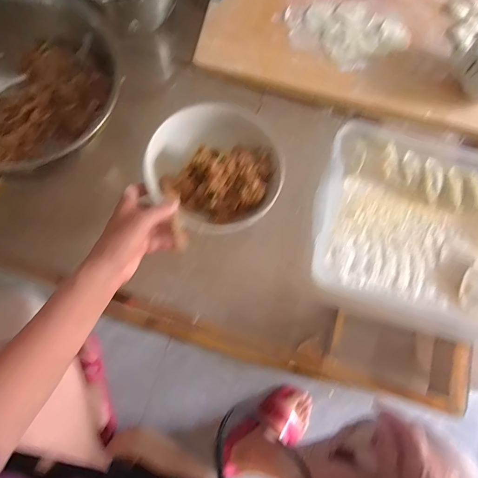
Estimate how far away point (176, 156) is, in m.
0.423
